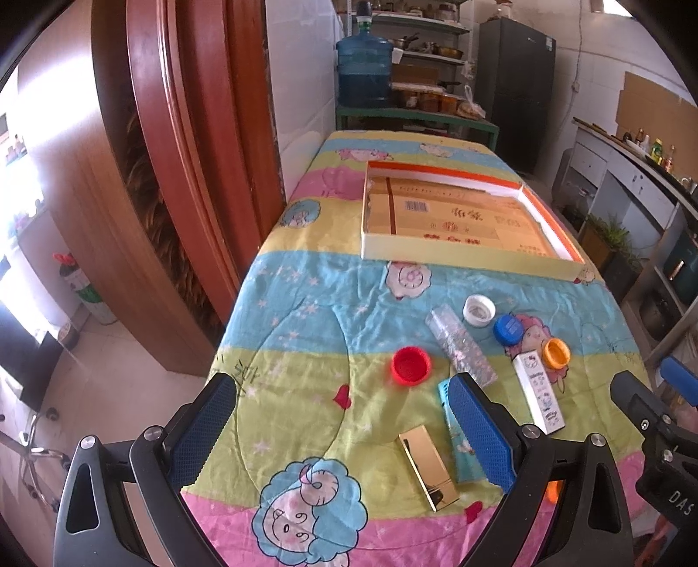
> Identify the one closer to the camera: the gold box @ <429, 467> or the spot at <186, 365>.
the gold box @ <429, 467>
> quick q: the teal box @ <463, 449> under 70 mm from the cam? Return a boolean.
false
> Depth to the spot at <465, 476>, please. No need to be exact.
14 cm
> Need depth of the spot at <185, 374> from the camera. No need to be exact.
75 cm
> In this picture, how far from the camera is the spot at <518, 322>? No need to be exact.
22 cm
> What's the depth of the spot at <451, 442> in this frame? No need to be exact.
16 cm
